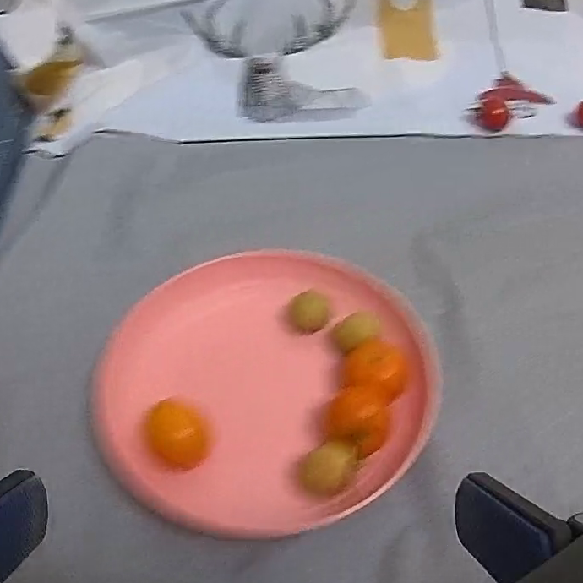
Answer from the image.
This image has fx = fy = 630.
If this shot were displayed mirrored, like a selfie preview, is the yellow fruit at (x=358, y=327) on the right or left of the orange at (x=176, y=430)?

left

If the camera were level and pointing due south, would the orange at (x=176, y=430) be toward the east or west?

east

